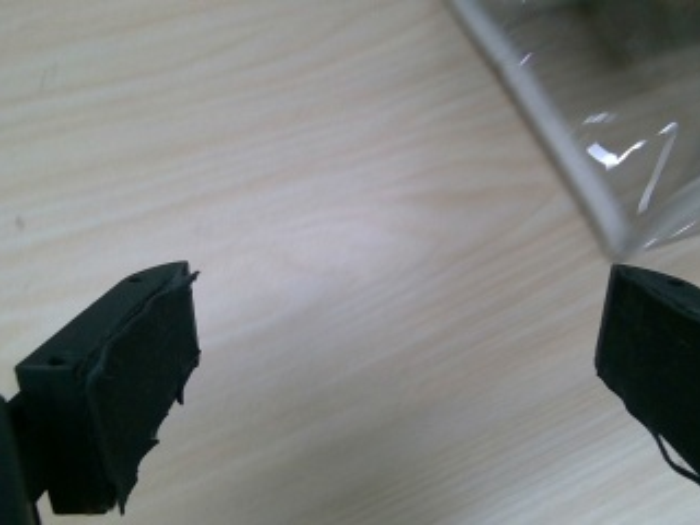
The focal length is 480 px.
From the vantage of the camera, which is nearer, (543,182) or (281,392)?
(281,392)

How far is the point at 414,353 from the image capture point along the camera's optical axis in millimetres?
167

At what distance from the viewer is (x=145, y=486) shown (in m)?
0.149

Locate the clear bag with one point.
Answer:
(646, 121)

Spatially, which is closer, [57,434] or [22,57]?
[57,434]

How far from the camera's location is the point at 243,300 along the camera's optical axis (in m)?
0.174

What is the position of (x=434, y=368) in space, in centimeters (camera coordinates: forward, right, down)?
(16.5, 2.9, 3.7)

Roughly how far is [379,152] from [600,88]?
0.113 m

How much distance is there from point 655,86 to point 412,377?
184 mm

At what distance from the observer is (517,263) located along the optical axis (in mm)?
182

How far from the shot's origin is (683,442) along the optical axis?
0.243 ft

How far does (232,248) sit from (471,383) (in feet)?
0.330

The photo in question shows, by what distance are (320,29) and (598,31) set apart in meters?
0.142

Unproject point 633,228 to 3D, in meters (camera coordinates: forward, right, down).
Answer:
(0.189, 0.114, -0.014)

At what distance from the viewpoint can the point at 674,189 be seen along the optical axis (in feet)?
0.649

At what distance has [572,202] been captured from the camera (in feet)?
0.637

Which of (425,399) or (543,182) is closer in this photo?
(425,399)

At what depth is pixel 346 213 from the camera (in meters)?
0.191
